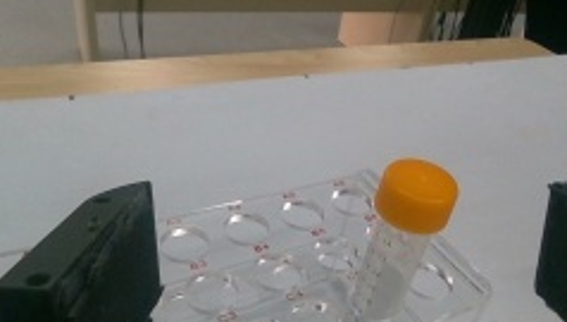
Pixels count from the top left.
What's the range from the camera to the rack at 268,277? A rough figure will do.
7 inches
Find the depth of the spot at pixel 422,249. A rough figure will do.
6 inches
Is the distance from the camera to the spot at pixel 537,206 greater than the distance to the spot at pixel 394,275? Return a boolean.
true
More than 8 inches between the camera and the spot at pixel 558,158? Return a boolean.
true
